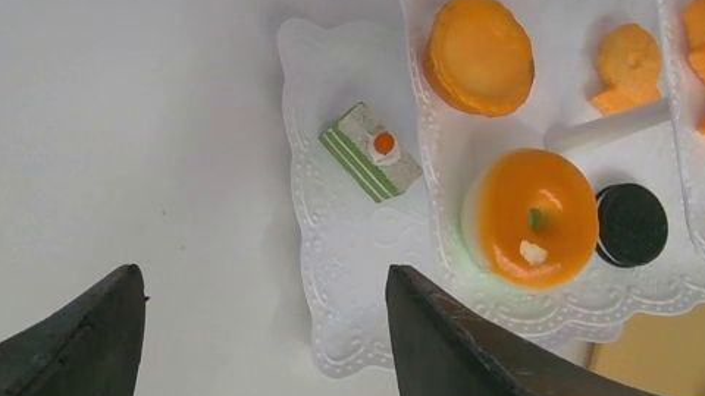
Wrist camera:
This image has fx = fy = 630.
Operator: Give an estimate of the overall length of the green cake slice at (370, 153). I need it in mm. No need to be exact.
Robot: 67 millimetres
Operator: How broad is the green cake slice at (370, 153) (mm)? No need to be exact.
Robot: 41 millimetres
Operator: Pick the nearer of the tray at (569, 6) and the green cake slice at (370, 153).
Robot: the tray
